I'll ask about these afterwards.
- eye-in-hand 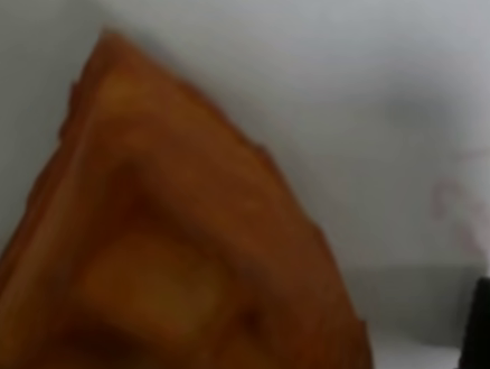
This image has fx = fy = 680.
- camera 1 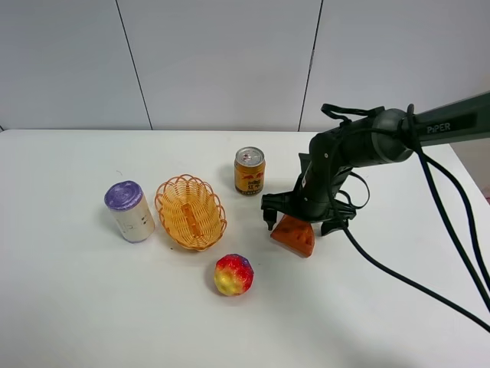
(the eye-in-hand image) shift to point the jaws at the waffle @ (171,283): left by 0.003 m / up by 0.023 m
